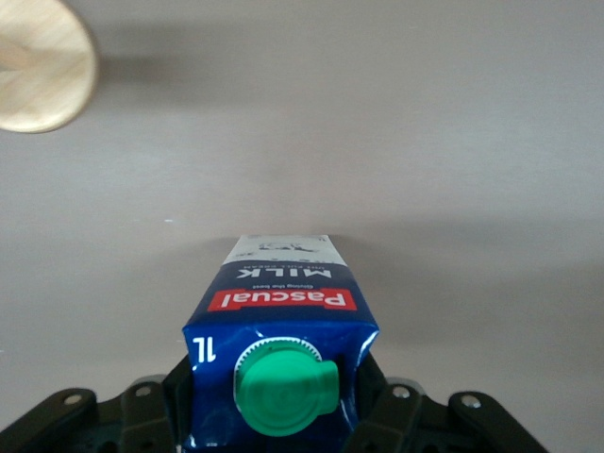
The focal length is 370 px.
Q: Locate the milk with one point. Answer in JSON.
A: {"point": [282, 302]}
